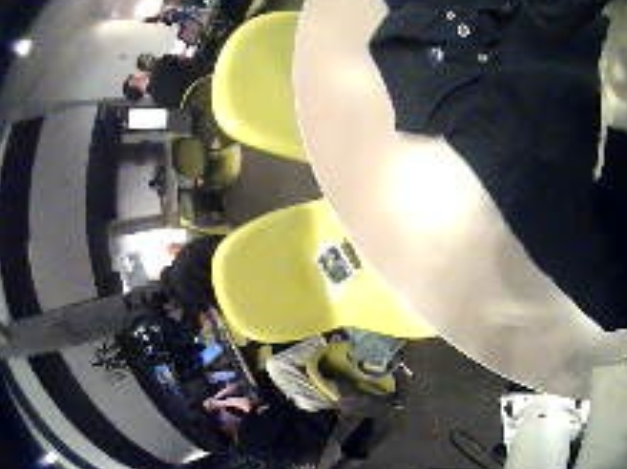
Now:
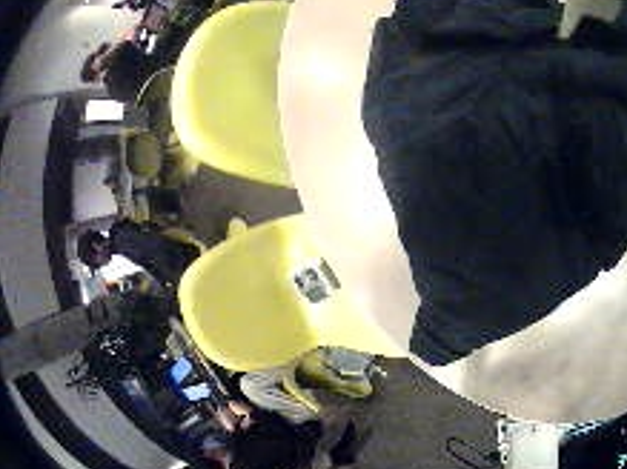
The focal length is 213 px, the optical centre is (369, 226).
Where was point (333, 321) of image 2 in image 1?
[354, 302]
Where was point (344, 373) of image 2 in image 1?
[368, 367]
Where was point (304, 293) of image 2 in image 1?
[328, 273]
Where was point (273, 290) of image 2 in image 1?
[298, 268]
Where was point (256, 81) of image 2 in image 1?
[280, 76]
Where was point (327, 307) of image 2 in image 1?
[349, 285]
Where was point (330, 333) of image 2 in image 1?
[351, 313]
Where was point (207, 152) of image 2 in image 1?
[239, 132]
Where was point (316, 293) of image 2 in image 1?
[339, 273]
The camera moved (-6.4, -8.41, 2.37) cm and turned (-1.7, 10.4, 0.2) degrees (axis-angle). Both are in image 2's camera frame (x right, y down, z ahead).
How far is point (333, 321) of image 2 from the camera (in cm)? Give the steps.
Match in image 1: (354, 302)
Lens distortion: too large to triangulate
Depth ≈ 70.1 cm
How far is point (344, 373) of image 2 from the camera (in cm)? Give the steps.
Match in image 1: (368, 367)
Lens distortion: too large to triangulate
Depth ≈ 119.0 cm
